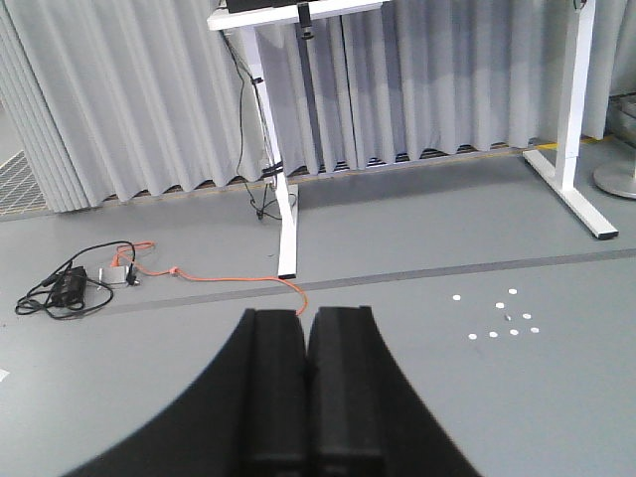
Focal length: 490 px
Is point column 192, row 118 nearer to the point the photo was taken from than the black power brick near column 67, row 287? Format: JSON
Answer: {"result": false}
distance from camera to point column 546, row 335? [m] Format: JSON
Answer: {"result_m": 1.28}
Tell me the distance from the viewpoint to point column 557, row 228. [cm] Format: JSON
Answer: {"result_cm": 167}
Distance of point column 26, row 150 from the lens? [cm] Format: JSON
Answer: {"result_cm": 220}
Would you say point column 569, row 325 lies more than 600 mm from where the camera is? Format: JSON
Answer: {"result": true}
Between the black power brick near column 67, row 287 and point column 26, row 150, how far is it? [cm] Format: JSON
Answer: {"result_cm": 82}
